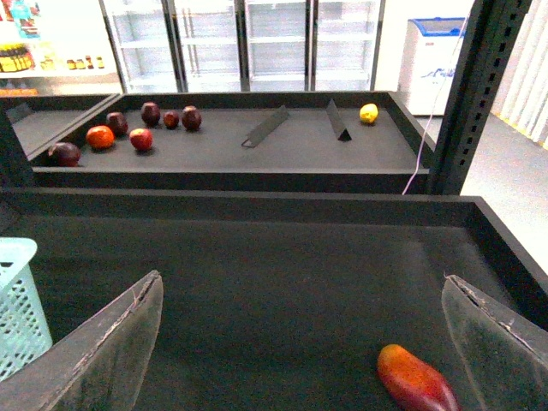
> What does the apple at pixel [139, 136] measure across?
7.2 cm
